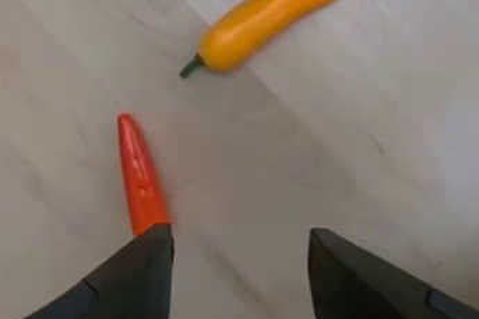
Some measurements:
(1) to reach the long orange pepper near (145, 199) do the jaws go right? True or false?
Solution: false
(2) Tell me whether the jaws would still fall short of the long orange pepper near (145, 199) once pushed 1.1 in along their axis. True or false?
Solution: true
